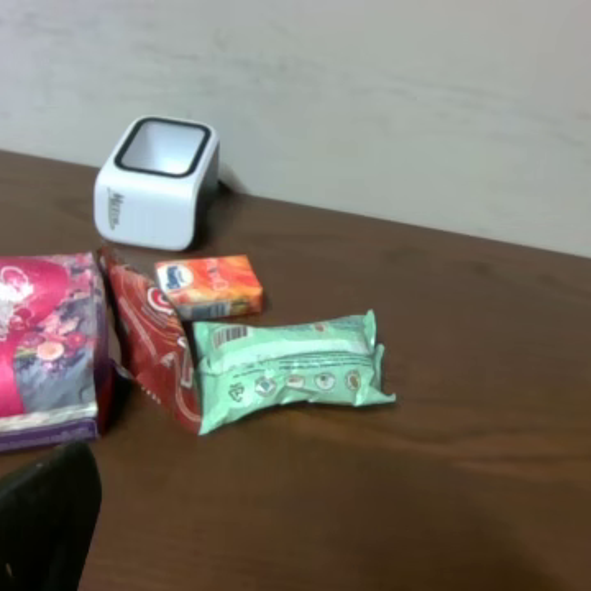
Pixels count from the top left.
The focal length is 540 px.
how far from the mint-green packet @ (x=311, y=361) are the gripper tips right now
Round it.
About 9 inches.
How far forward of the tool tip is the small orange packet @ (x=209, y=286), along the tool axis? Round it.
About 11 inches.
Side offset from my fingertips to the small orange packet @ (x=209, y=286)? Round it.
Left: 4 inches.
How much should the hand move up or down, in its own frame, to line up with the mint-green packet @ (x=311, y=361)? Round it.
Down: 4 inches.
